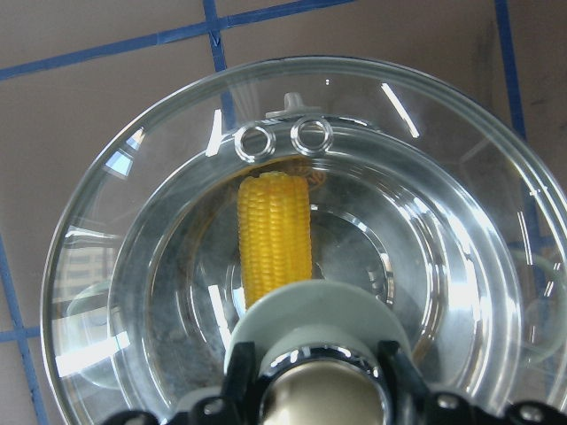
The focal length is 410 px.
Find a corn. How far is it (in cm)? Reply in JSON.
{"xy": [275, 236], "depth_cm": 24.6}
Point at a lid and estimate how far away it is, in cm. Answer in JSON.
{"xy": [439, 216], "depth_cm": 23.6}
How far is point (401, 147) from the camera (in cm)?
22.0
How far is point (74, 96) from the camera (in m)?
0.360
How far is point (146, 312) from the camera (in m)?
0.232
